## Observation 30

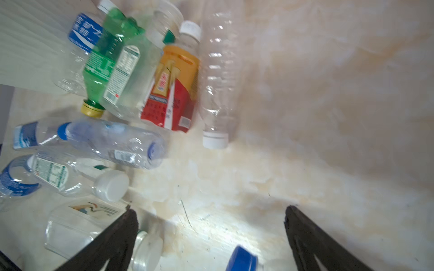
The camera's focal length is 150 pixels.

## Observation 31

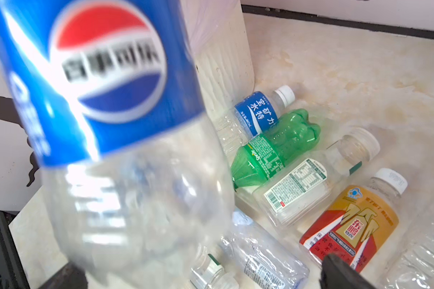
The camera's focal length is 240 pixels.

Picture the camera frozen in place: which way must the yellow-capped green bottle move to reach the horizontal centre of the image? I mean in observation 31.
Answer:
left
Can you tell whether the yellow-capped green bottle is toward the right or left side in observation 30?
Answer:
left
